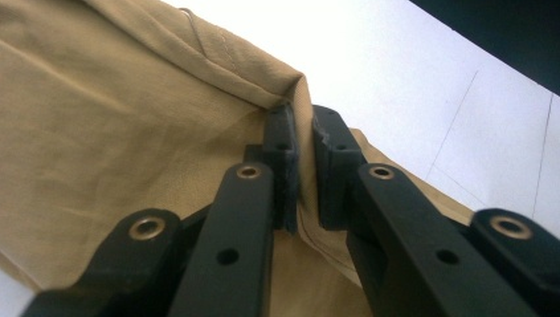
Give me the range from the camera to the surface at 392,122. Reply in plain English.
Estimated at 25.4 centimetres.

Estimate depth: the surface at 474,177. Reply in plain English.
24.8 centimetres or so.

depth of the surface at 362,44
Reply in plain English.
Roughly 30.0 centimetres from the viewpoint.

What's the front-to-back distance from the surface at 48,202 to the surface at 441,116, relative to the camera? Reply in plain English.
It's 14.5 centimetres deeper.

Not the pixel distance, the real one: how far is the surface at 441,116 from the surface at 362,44? Reply in plain English.
I'd say 10.8 centimetres.

Need depth of the surface at 326,135 from the camera. Reply in plain English.
Maybe 9.7 centimetres.

Find the depth of the surface at 327,170. Reply in plain English.
About 8.9 centimetres from the camera.

